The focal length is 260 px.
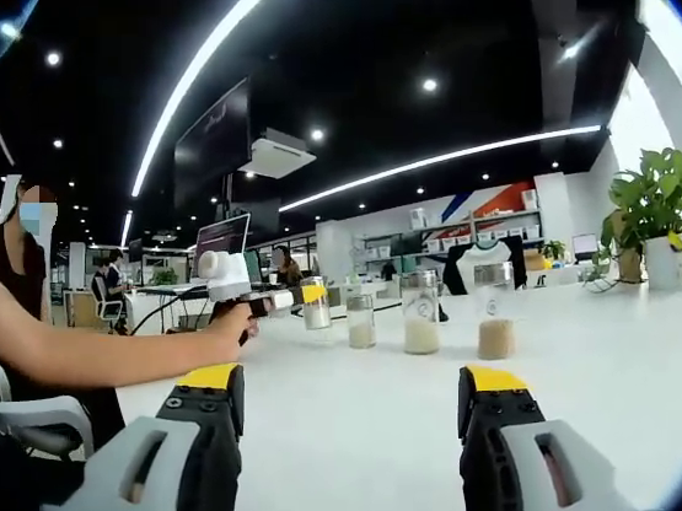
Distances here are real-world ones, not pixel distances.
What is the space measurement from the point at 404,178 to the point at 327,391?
17.191 feet

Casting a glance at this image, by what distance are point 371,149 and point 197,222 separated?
4.02 meters

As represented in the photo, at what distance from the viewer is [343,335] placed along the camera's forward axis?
523mm

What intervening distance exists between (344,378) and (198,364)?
0.19 metres

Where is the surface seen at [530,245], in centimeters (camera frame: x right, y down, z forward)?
(338.1, -17.9, 375.1)

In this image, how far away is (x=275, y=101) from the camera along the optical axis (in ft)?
8.86

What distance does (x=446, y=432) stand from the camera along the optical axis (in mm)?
143

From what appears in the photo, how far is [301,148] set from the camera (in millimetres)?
3167

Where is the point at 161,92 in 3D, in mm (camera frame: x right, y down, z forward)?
(-2044, -1810, 1952)

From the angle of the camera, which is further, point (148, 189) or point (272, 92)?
point (148, 189)

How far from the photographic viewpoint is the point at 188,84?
1550mm

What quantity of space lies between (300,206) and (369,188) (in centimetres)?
155.8

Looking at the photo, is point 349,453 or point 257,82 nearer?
point 349,453

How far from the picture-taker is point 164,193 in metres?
4.26

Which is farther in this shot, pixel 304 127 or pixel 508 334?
pixel 304 127

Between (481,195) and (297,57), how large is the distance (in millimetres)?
4396

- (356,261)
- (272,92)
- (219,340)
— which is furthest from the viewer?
(356,261)

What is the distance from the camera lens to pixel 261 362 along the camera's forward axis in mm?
357

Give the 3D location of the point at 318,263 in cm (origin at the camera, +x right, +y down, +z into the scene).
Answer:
(-50.8, 18.3, 594.1)

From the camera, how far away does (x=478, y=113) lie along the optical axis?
282.1 cm

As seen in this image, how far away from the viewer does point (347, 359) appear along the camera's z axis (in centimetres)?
36.3

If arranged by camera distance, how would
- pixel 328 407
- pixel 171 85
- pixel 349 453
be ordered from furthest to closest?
pixel 171 85
pixel 328 407
pixel 349 453

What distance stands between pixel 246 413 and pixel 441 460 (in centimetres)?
17.0
